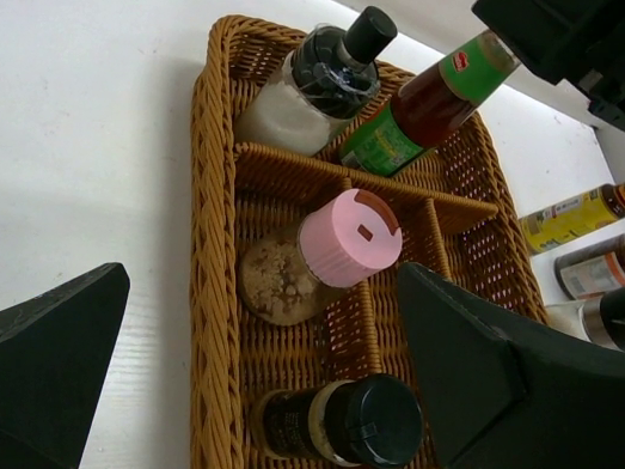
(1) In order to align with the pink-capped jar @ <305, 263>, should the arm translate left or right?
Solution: right
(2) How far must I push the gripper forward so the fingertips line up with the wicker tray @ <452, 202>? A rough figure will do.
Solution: 18 cm
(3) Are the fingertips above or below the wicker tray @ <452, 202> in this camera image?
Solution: below
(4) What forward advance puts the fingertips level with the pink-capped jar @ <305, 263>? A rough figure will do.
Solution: 7 cm
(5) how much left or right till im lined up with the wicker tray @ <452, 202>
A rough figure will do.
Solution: 15 cm right
